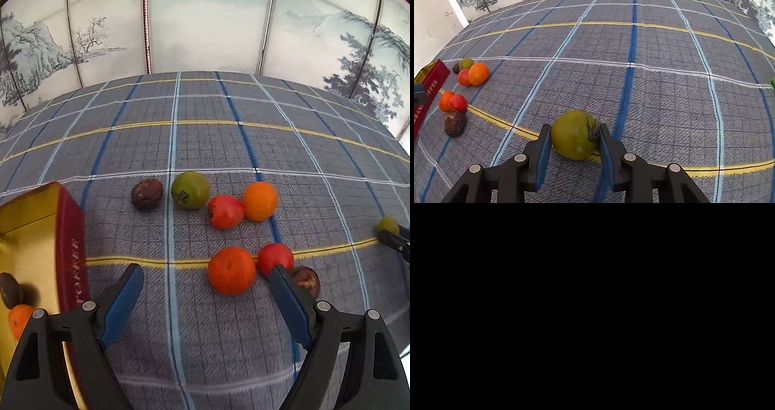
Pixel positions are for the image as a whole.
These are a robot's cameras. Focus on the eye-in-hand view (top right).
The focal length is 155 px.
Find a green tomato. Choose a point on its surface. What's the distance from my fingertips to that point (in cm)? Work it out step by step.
Where the fingertips would meet: pixel (575, 132), depth ~ 12.9 cm
Green tomato: pixel (574, 134), depth ~ 10.2 cm
Ahead = object depth - fingertip depth = 10.2 - 12.9 = -2.7 cm
Right of the fingertips ~ -0.1 cm
Down from the fingertips ~ -0.7 cm
Distance = sqrt(ahead**2 + right**2 + down**2) = sqrt((-2.7)**2 + (-0.1)**2 + (-0.7)**2) = 2.8 cm
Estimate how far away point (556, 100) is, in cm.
16.4
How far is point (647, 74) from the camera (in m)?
0.159
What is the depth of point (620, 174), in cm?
6.6
